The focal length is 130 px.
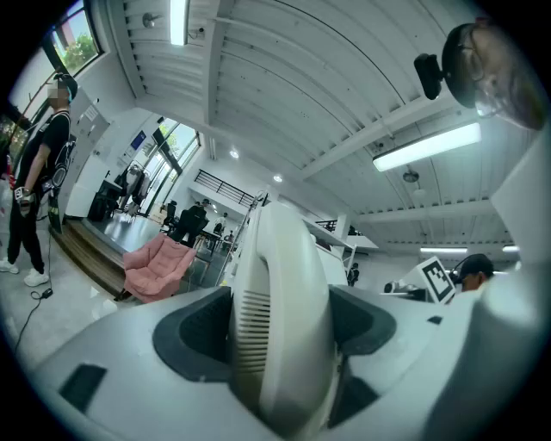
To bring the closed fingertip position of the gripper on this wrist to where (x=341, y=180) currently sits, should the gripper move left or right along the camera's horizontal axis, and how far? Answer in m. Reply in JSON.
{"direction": "right", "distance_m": 1.185}

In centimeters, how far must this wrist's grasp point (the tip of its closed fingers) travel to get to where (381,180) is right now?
247.7

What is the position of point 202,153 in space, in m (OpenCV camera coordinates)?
(-4.240, -3.834, 6.208)

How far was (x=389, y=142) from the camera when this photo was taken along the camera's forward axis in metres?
1.140

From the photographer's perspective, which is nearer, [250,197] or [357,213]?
[357,213]

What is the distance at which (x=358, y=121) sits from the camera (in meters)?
1.123

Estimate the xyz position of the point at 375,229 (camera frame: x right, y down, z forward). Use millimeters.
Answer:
(2892, 232, 3312)

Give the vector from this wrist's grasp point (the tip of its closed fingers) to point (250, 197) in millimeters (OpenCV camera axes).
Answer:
(-1745, -1547, 7739)

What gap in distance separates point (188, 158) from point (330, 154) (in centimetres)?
700.8

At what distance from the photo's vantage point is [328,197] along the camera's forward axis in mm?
2677

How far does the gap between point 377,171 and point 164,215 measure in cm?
690.5

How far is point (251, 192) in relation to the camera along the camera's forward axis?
789.8 centimetres

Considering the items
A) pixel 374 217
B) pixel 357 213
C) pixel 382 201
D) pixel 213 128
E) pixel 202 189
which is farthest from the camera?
pixel 202 189

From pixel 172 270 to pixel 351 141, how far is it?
8.969 ft

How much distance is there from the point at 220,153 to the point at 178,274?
7.841 metres

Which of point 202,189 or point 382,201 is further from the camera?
point 202,189

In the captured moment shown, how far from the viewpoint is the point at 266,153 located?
214.5 cm

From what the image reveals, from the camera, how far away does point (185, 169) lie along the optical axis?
18.314ft

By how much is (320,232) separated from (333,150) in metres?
1.278

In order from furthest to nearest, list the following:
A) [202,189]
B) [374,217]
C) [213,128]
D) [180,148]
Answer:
[202,189], [180,148], [374,217], [213,128]

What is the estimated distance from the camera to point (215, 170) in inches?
284.62

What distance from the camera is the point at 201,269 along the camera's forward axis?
7.951 ft

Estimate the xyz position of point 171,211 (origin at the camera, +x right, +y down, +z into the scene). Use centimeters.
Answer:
(-355.0, -34.4, 361.4)

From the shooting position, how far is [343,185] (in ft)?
7.728

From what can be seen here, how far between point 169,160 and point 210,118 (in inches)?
161.74

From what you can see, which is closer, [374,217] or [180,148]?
[374,217]

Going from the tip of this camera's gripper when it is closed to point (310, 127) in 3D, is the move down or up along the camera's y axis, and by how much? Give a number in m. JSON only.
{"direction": "up", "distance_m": 1.327}
